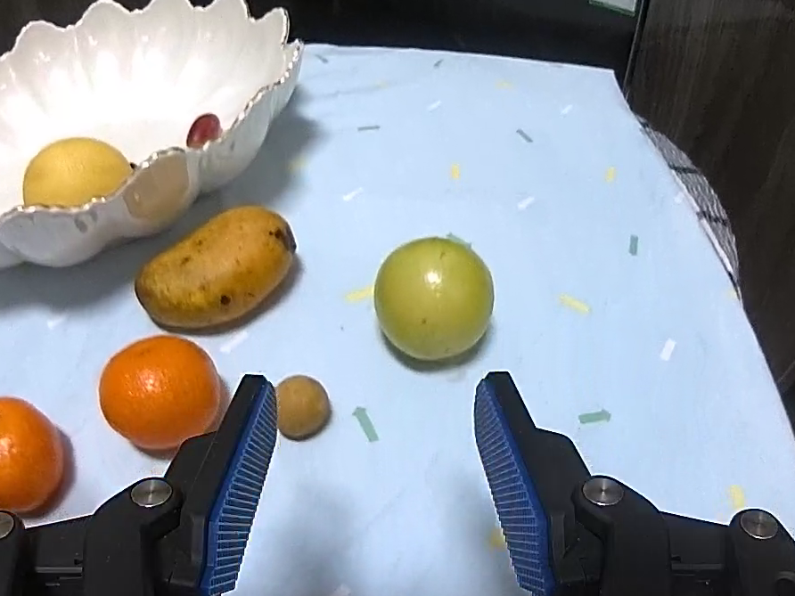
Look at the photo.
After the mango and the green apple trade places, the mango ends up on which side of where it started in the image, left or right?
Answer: right
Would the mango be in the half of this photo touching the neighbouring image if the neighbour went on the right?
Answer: no
